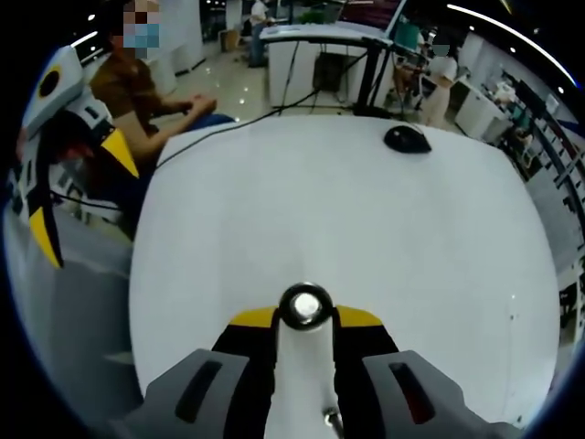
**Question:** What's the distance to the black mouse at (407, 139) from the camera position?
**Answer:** Roughly 11.5in from the viewpoint.

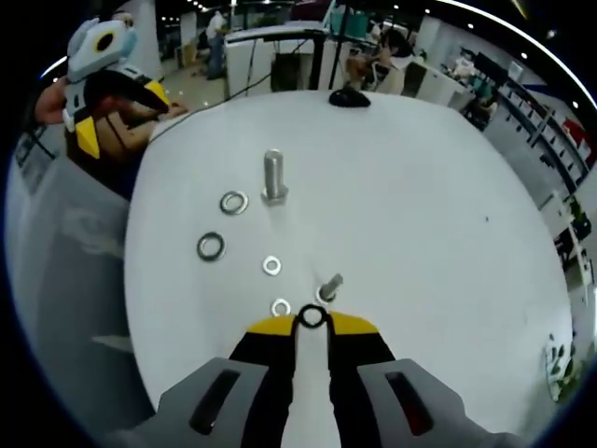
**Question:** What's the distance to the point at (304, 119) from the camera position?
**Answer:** Roughly 13.7in from the viewpoint.

